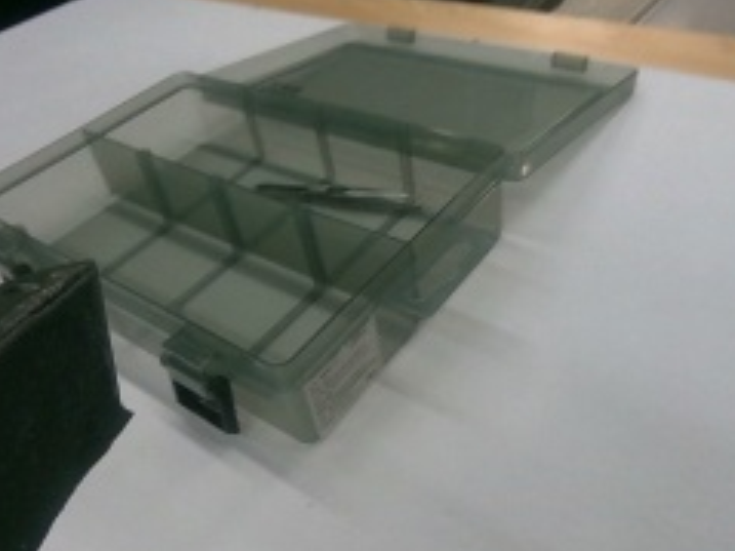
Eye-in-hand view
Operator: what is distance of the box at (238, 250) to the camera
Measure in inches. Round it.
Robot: 12 in
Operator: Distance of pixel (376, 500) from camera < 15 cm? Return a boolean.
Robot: False
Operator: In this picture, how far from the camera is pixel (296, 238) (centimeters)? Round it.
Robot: 26 cm
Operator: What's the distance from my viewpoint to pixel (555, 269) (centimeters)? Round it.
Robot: 26 cm
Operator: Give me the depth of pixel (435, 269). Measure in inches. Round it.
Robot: 9 in
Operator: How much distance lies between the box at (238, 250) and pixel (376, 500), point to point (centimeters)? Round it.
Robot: 14 cm
